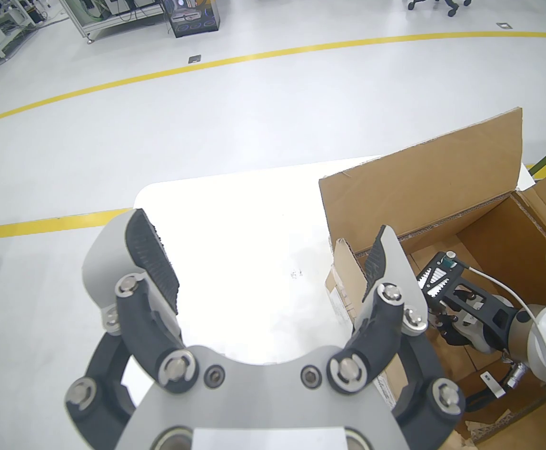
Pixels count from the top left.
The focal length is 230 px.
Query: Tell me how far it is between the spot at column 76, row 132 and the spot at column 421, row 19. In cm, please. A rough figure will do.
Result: about 327 cm
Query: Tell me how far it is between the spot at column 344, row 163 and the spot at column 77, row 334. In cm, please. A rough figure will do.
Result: about 139 cm
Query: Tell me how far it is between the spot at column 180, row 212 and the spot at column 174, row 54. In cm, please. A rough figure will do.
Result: about 225 cm
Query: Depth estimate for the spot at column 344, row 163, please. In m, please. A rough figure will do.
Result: about 0.59 m
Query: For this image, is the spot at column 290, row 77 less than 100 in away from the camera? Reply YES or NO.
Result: YES
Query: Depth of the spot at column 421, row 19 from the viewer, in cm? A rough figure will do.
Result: about 201 cm
